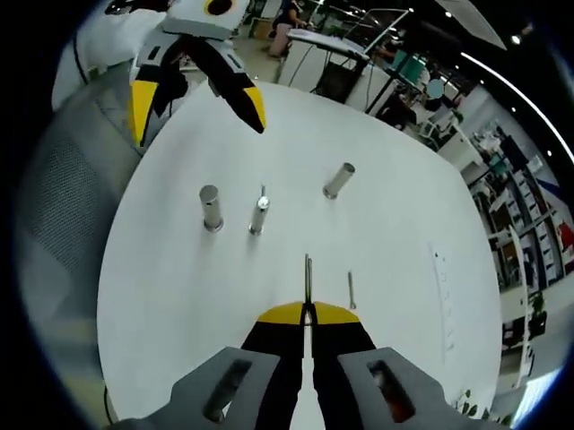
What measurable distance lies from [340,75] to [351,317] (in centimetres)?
216.3

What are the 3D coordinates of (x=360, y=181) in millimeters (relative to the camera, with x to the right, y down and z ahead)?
(119, -73, 348)

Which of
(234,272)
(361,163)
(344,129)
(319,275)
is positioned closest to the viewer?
(234,272)

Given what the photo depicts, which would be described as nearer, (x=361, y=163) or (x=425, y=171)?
(x=361, y=163)

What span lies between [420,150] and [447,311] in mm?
562

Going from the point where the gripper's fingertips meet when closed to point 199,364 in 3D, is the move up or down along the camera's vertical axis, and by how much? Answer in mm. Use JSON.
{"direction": "down", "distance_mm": 92}

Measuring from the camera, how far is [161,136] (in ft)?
0.822

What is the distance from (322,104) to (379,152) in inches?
8.21

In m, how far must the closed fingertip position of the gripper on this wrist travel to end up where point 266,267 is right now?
0.101

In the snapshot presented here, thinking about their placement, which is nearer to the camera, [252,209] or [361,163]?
[252,209]

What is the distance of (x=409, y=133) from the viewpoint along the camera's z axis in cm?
202.3

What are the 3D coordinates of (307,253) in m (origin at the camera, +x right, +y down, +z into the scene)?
(0.011, 0.043, 0.243)

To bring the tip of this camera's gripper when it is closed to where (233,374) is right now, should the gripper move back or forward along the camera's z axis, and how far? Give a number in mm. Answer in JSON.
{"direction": "back", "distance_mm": 81}

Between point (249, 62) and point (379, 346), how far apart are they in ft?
11.435

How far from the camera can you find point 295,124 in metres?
0.369

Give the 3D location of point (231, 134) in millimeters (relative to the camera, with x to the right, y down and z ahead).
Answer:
(-118, -150, 300)

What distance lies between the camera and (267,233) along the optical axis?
238 millimetres

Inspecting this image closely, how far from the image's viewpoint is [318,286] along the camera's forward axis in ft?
0.744

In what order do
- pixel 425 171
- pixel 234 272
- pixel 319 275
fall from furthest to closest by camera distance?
pixel 425 171 → pixel 319 275 → pixel 234 272

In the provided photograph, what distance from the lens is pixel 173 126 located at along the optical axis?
0.269 m

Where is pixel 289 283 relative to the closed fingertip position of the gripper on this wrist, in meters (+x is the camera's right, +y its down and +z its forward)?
(-0.015, 0.014, 0.092)

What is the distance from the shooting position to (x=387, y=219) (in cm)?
32.4

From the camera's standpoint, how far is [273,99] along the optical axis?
1.310 feet

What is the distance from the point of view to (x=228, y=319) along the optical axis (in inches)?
6.89

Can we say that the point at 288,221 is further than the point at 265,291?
Yes

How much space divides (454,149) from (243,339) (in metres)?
3.573

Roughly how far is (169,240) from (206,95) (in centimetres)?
35.6
